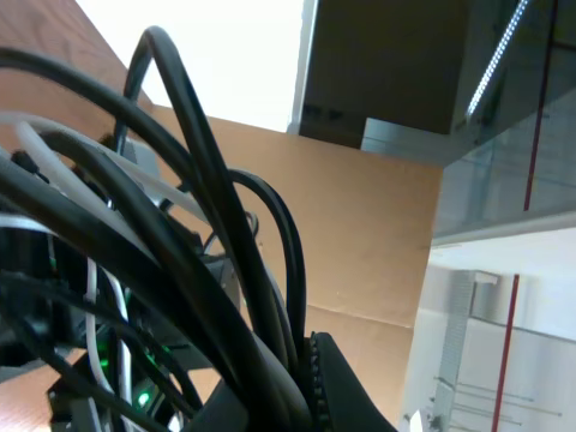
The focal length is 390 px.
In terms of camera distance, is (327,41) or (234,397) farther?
(327,41)

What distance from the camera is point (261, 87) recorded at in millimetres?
789

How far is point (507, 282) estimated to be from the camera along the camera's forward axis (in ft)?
8.864

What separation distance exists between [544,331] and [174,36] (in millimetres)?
2635

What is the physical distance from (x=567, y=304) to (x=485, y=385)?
2.861 ft

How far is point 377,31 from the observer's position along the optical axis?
72.0cm

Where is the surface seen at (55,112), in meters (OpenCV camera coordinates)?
(-0.382, -0.171, 0.641)

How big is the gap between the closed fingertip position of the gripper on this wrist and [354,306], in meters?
0.882

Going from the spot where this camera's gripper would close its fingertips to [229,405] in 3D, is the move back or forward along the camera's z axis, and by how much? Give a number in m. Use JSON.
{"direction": "back", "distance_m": 0.033}

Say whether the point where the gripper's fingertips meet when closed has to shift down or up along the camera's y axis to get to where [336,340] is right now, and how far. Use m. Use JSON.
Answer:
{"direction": "down", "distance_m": 0.265}

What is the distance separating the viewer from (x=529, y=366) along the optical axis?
2.422 meters

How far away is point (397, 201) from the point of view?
3.156 feet

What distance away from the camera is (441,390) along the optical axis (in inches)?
119.80

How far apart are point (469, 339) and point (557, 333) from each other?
73.3 centimetres

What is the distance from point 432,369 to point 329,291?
8.514 feet

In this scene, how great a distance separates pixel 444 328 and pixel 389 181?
8.418 ft

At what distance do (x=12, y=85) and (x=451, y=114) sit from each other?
0.882 meters

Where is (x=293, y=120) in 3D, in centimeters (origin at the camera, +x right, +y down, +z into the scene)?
(1.3, -22.8, 93.3)

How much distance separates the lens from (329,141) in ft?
3.255

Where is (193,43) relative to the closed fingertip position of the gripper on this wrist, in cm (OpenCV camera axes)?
(-16.6, -33.8, 59.3)

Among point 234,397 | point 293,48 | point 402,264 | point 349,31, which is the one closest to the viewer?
point 234,397

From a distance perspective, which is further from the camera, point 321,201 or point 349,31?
point 321,201

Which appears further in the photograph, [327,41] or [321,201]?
[321,201]

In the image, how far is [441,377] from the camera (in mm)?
3074

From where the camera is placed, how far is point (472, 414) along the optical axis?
275.4 cm

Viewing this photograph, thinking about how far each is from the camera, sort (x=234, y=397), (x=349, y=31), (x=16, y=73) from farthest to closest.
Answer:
1. (x=349, y=31)
2. (x=16, y=73)
3. (x=234, y=397)

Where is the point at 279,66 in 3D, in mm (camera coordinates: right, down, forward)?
(-16, -269, 703)
